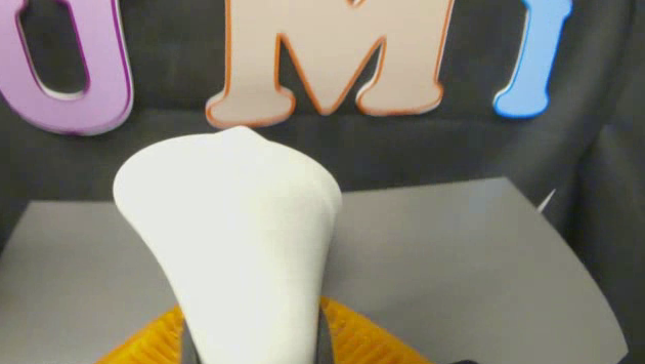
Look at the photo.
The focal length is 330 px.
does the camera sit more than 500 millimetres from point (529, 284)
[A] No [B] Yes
[A] No
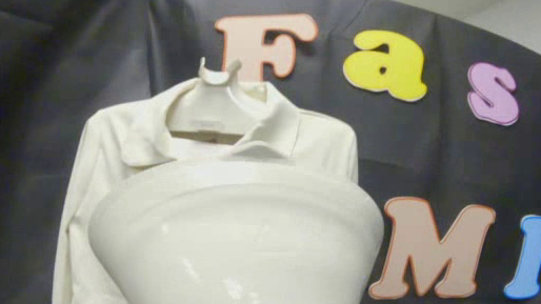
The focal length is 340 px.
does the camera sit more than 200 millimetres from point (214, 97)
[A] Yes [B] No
[A] Yes
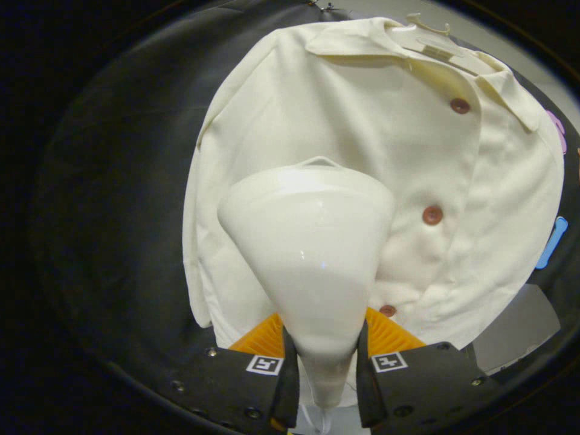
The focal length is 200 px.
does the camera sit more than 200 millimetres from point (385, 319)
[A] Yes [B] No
[B] No
